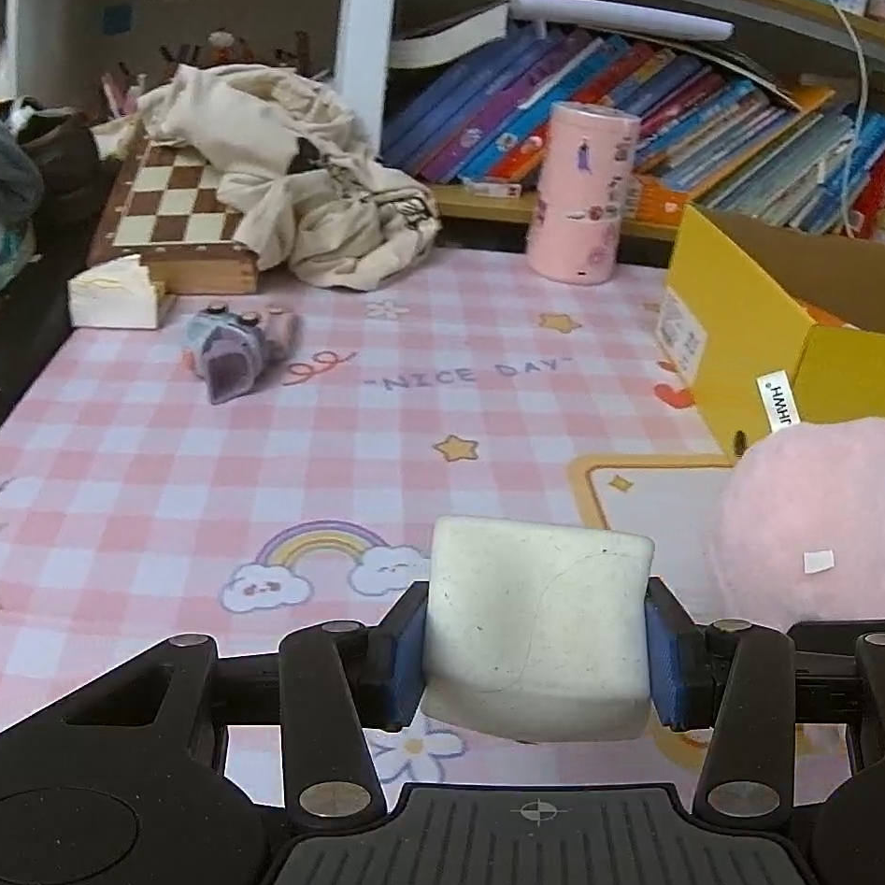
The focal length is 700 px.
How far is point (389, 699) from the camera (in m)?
0.10
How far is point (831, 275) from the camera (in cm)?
56.6
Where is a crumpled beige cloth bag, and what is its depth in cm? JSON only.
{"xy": [298, 184], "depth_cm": 51.4}
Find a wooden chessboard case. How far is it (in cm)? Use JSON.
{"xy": [177, 221], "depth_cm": 49.8}
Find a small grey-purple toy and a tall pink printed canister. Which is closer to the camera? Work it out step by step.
Small grey-purple toy: pixel (233, 348), depth ≈ 39.8 cm
Tall pink printed canister: pixel (583, 193), depth ≈ 60.1 cm
Compare the depths: 39.8 < 60.1
Closer: small grey-purple toy
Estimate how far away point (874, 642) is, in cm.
9.1
